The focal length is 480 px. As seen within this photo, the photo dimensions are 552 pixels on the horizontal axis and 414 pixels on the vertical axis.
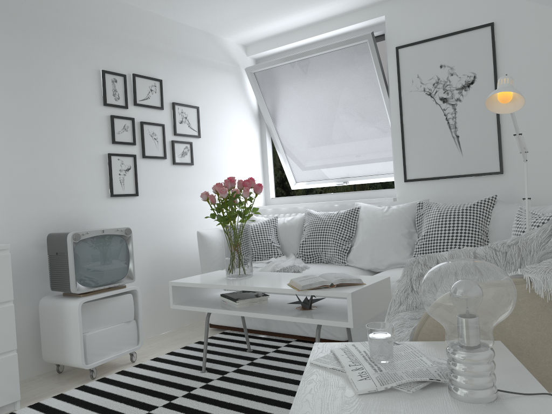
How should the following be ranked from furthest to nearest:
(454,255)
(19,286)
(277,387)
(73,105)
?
(73,105)
(19,286)
(277,387)
(454,255)

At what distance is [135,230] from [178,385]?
1.32m

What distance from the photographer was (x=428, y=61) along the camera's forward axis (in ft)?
11.9

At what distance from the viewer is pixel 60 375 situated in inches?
112

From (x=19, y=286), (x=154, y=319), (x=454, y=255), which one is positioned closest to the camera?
(x=454, y=255)

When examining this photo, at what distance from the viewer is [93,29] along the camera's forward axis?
3295 mm

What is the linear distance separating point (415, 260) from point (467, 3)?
7.82 feet

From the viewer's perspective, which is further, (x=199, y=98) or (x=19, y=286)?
(x=199, y=98)

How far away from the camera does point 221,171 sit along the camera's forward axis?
428 centimetres

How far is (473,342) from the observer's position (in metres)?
0.93

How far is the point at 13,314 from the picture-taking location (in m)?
2.35

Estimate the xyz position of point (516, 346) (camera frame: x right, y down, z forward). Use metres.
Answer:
(0.69, 0.40, 1.37)

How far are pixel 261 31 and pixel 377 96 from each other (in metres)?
1.20

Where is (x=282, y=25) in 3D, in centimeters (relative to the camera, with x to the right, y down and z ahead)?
(5, -159, 417)

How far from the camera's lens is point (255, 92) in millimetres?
4609

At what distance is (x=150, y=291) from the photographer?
11.7 feet

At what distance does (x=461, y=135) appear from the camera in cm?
353

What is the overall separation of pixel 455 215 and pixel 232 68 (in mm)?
2497

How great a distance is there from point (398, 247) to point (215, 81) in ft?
7.28

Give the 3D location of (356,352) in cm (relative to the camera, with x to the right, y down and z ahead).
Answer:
(21, 38, 123)

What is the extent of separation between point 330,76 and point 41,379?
3.15 meters

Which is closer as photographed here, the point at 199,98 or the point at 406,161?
the point at 406,161

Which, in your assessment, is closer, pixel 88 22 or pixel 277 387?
pixel 277 387
